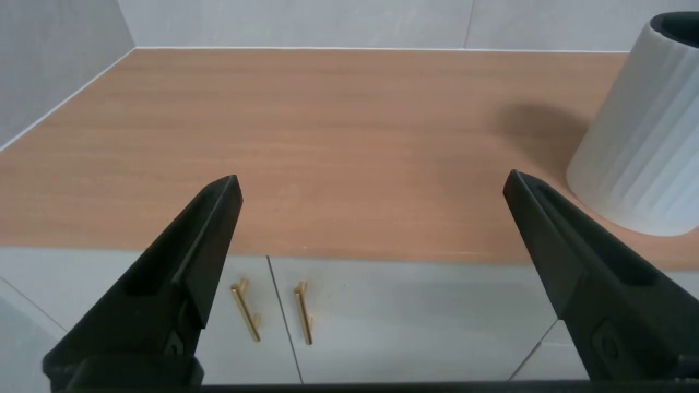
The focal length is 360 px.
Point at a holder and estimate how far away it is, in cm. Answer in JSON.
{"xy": [644, 131], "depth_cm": 34.7}
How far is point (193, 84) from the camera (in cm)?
70.1
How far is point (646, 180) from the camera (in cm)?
36.4
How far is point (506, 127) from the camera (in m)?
0.580
